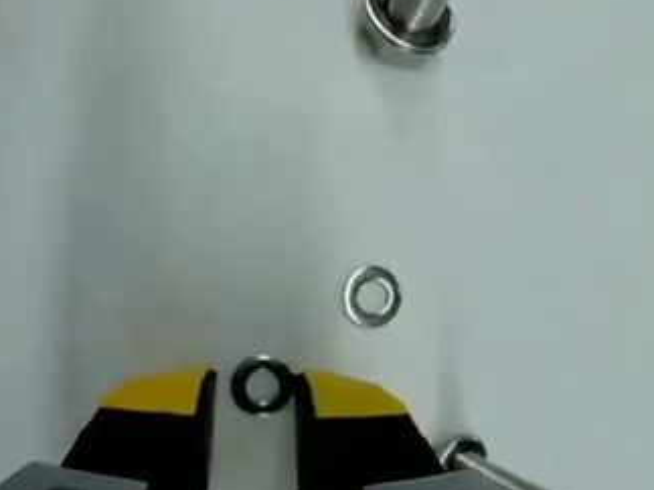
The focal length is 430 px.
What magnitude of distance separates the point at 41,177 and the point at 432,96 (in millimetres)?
145

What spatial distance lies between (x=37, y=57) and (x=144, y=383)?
0.425 feet

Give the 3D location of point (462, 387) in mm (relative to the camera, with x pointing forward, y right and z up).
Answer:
(140, 49, -50)

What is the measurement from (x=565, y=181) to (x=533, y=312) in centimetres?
5.7

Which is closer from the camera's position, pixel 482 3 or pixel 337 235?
pixel 337 235

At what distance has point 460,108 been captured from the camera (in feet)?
0.512

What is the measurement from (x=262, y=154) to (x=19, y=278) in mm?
92

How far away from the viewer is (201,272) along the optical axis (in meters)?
0.128

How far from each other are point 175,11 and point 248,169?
0.235ft

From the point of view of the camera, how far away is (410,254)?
143 millimetres

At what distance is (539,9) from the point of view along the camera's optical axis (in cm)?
17.8

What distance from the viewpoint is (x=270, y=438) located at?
125mm

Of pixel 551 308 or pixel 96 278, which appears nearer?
pixel 96 278

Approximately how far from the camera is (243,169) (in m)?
0.136

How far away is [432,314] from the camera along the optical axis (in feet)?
0.463

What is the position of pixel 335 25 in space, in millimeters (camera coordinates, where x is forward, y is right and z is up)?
(151, 6, 84)

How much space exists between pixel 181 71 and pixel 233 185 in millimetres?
47

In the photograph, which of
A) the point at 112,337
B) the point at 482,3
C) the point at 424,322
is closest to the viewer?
the point at 112,337

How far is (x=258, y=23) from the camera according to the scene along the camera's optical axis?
0.476 feet

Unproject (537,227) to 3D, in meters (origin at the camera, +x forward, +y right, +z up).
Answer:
(0.155, 0.083, 0.004)

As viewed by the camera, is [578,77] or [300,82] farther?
[578,77]

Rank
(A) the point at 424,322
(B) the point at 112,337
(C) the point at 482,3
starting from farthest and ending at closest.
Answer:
(C) the point at 482,3, (A) the point at 424,322, (B) the point at 112,337

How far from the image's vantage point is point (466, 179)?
0.151 meters
